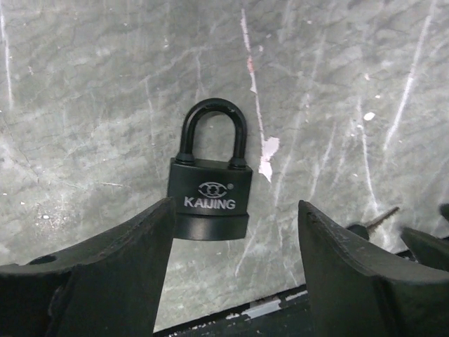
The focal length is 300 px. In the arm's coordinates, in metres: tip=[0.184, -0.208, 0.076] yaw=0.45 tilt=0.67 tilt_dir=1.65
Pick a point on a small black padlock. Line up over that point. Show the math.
Small black padlock: pixel (209, 182)
Where the gripper would land: (220, 181)
Offset right in the image: about -0.007 m
Offset up in the image: about 0.000 m
Image right, in the arm's axes = (cos(yaw), sin(yaw)) = (cos(0.45), sin(0.45)) = (0.900, 0.435)
Image up, in the arm's axes = (-sin(yaw), cos(yaw)) = (-0.435, 0.900)
Move = offset right * image right + offset up * image up = -0.007 * (0.900, 0.435) + 0.000 * (-0.435, 0.900) = (-0.006, -0.003) m
Target = tip + move = (0.184, -0.208) + (-0.006, -0.003) = (0.178, -0.211) m
Length of the move = sqrt((-0.006)^2 + (-0.003)^2) = 0.007 m
Lined up before the move (within 0.02 m)? 0.007 < 0.02, so yes
